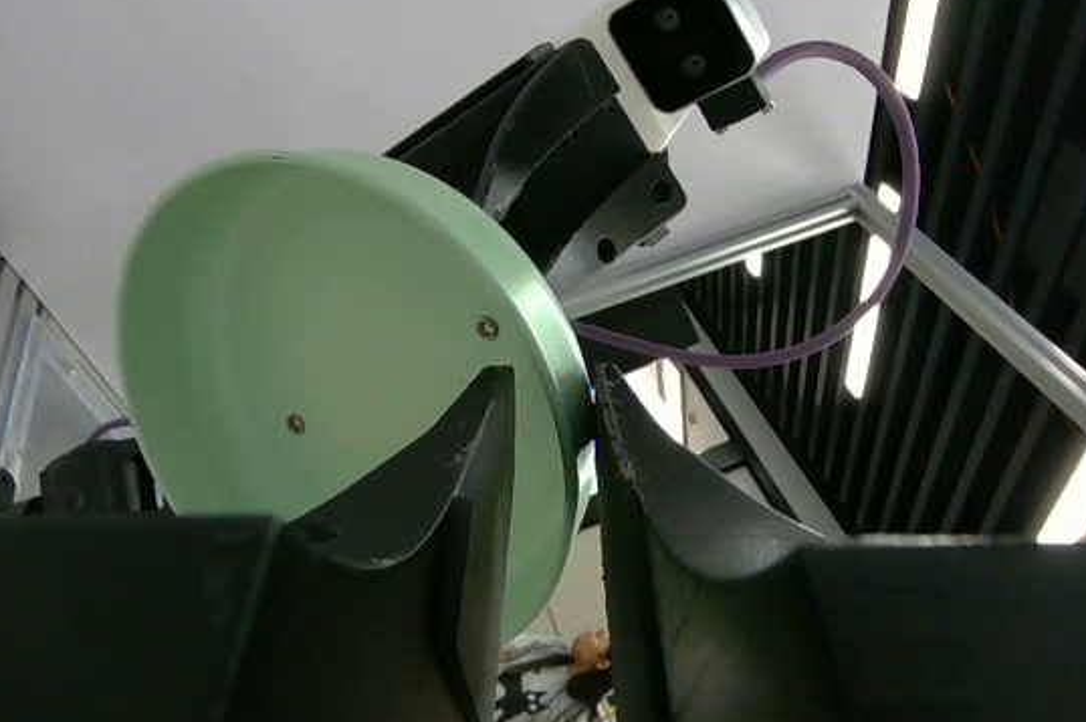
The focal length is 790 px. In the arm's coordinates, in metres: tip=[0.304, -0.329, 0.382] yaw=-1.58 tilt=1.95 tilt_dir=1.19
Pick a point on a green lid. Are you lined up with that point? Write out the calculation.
Green lid: pixel (309, 291)
Going straight down, the gripper lands at: (546, 379)
Offset right in the picture: about -0.047 m
Offset up in the picture: about 0.028 m
Picture right, in the arm's axes = (cos(yaw), sin(yaw)) = (cos(-1.58), sin(-1.58)) = (-0.009, -1.000)
Picture up, in the arm's axes = (-sin(yaw), cos(yaw)) = (1.000, -0.009)
Move = offset right * picture right + offset up * picture up = -0.047 * (-0.009, -1.000) + 0.028 * (1.000, -0.009) = (0.028, 0.047) m
Target = tip + move = (0.304, -0.329) + (0.028, 0.047) = (0.332, -0.282) m
Length of the move = sqrt(0.028^2 + 0.047^2) = 0.055 m
Lined up (within 0.02 m)? 0.055 >= 0.02, so no
